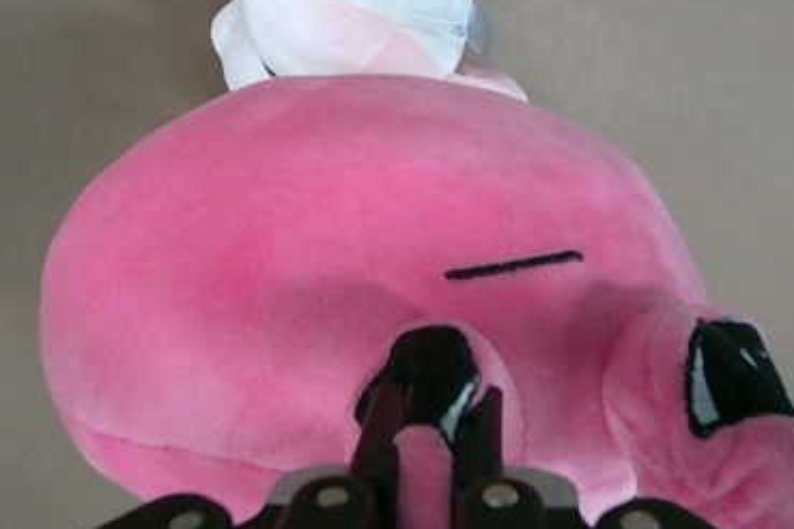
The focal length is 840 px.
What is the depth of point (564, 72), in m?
0.55
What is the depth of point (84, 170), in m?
0.46
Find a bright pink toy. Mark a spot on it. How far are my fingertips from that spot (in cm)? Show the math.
Where the fingertips would meet: pixel (436, 466), depth: about 16.4 cm
Bright pink toy: pixel (239, 272), depth: about 18.9 cm
Forward = object depth - fingertip depth = 18.9 - 16.4 = 2.5 cm
Right of the fingertips: about -4.6 cm
Down from the fingertips: about -3.5 cm
Distance = sqrt(forward^2 + right^2 + down^2) = sqrt(2.5^2 + (-4.6)^2 + (-3.5)^2) = 6.3 cm
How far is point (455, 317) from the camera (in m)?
0.19
